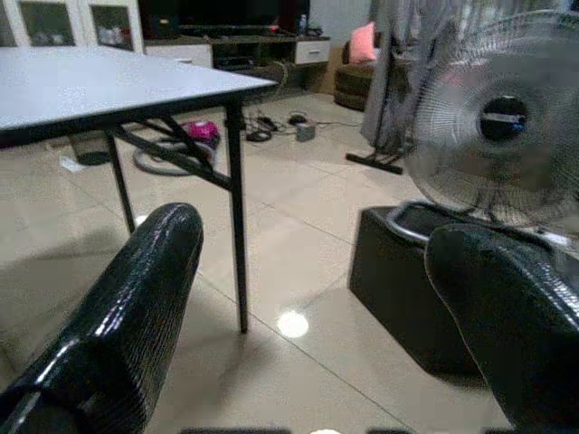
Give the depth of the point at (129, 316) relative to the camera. 6.1 centimeters.
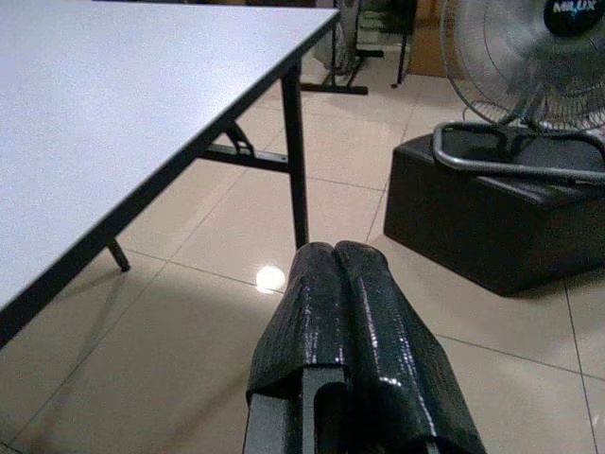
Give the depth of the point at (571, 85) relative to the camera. 77.1 centimeters.
